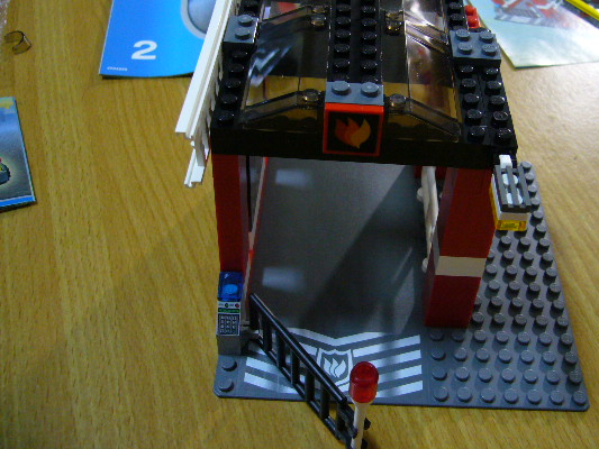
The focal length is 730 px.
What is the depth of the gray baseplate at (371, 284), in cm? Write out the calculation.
Opposite edges: (214, 388), (589, 399)
Physical size: about 15.1 cm
Size in the image = sqrt((589 - 214)^2 + (399 - 388)^2) = 375 px
Depth = focal length * physical size / size in the image = 730 * 15.1 / 375 = 29.4 cm
